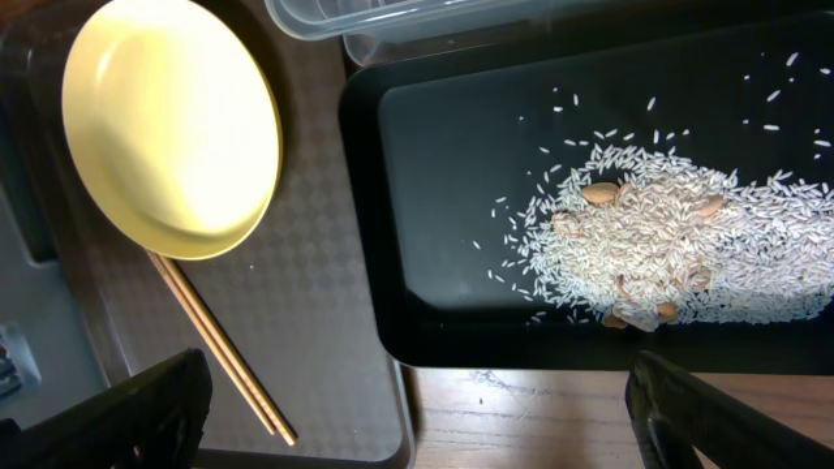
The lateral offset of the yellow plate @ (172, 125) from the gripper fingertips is 0.18 meters left.
